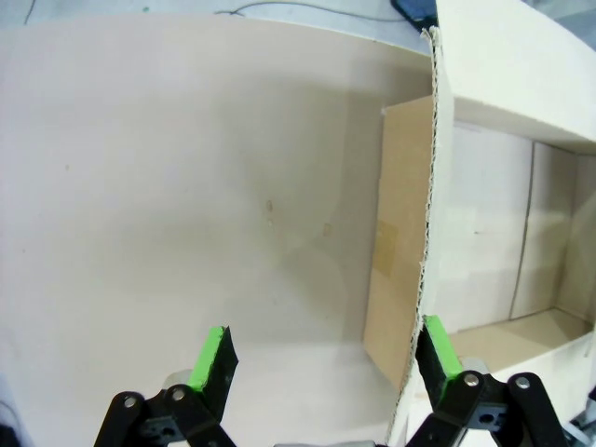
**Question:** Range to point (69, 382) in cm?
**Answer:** 28.7

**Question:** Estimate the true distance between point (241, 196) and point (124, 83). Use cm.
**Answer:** 15.0

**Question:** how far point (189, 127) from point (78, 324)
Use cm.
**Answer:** 22.3

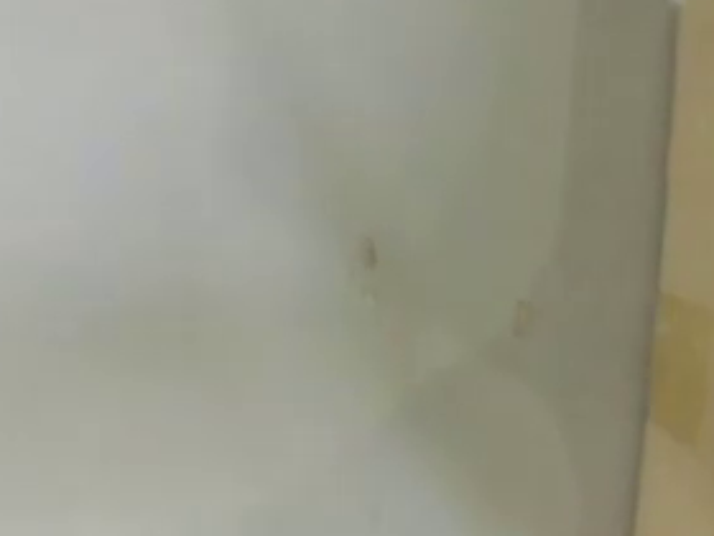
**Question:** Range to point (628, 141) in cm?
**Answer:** 30.9

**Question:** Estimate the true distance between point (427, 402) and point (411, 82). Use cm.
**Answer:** 10.7

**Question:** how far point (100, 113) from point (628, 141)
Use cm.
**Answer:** 17.7

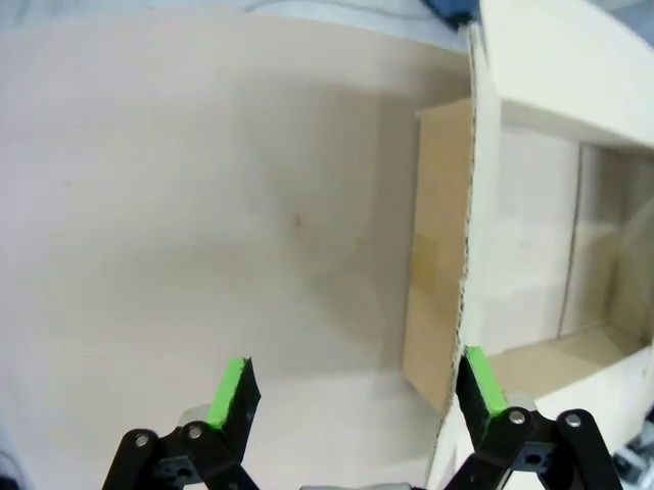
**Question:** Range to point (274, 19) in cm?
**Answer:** 26.8

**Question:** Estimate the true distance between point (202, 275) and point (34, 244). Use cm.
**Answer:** 16.0

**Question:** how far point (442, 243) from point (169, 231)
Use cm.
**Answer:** 21.6

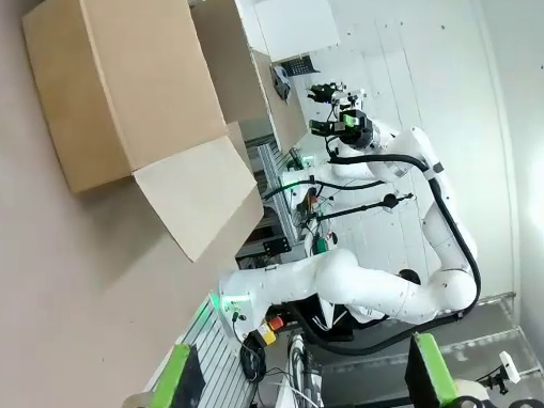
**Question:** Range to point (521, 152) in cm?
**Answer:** 296.9

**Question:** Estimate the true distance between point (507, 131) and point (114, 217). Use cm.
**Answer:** 355.1

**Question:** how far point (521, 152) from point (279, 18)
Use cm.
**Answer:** 241.3

